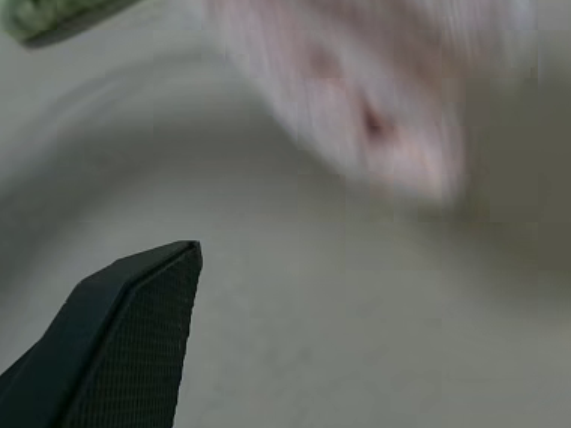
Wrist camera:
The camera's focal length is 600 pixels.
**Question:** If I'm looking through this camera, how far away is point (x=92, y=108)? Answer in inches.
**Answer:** approx. 13.2 in

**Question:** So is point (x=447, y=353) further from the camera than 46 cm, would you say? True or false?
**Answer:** false

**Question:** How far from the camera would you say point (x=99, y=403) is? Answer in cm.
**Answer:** approx. 6.6 cm

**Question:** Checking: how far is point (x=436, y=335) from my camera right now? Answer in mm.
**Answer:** approx. 193 mm

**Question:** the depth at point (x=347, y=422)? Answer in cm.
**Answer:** approx. 18.0 cm

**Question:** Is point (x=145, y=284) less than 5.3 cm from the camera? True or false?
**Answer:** false

